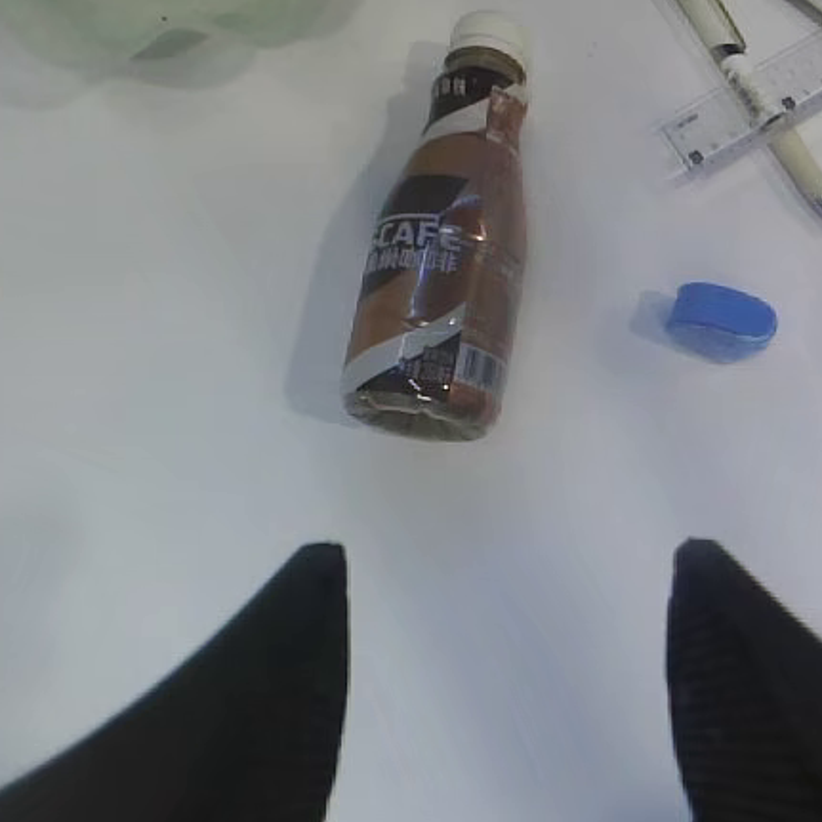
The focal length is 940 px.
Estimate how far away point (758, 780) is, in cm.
8.8
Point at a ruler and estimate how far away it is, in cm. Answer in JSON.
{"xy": [821, 69], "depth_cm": 41.6}
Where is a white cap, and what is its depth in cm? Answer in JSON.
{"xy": [481, 29], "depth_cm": 36.7}
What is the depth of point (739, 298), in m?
0.359
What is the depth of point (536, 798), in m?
0.346
